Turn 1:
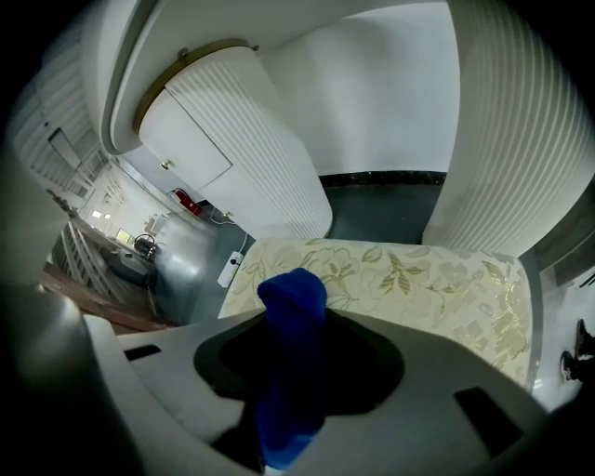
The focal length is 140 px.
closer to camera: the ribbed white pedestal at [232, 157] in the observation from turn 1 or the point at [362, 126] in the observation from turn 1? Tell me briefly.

The ribbed white pedestal at [232, 157] in the observation from turn 1.

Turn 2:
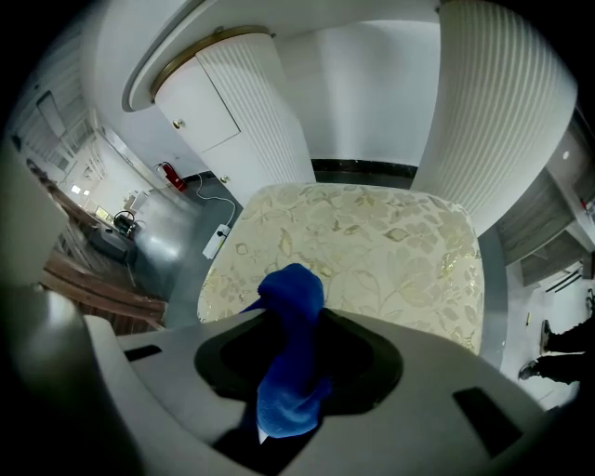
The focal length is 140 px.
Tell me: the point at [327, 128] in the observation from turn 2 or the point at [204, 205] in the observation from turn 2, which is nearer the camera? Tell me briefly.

The point at [327, 128] in the observation from turn 2 is nearer the lens.

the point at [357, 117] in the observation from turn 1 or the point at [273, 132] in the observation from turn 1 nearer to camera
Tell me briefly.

Pretty sure it's the point at [273, 132] in the observation from turn 1.

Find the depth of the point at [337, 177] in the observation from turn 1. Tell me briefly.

Its depth is about 73.5 centimetres.

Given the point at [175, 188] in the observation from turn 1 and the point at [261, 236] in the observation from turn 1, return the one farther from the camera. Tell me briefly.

The point at [175, 188] in the observation from turn 1 lies farther out.

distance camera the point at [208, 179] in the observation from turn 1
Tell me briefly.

30.1 centimetres or so.

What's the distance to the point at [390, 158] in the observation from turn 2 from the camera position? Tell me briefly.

Maybe 61.1 centimetres.

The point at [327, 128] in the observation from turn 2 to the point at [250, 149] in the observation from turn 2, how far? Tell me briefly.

approx 48.6 centimetres

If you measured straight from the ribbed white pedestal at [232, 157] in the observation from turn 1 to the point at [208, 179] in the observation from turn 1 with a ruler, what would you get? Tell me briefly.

The distance is about 9.2 centimetres.

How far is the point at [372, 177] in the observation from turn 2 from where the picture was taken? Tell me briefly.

The point at [372, 177] in the observation from turn 2 sits about 71.8 centimetres away.

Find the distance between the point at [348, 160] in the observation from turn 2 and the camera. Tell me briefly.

It's roughly 72.2 centimetres from the lens.

